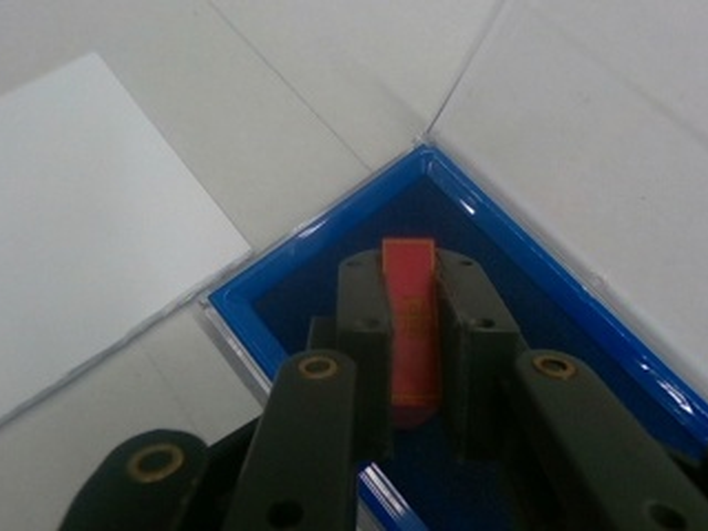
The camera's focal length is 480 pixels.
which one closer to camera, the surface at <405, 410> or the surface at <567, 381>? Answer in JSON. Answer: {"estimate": "surface at <567, 381>"}
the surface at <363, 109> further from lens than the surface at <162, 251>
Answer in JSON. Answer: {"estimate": true}
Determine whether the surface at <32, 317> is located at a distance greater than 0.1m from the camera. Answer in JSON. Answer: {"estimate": true}
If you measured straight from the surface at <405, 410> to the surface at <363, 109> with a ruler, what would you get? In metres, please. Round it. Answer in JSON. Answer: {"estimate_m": 0.12}
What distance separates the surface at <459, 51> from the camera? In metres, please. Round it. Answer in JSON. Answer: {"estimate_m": 0.19}
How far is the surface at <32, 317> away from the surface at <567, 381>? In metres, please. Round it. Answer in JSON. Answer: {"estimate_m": 0.14}
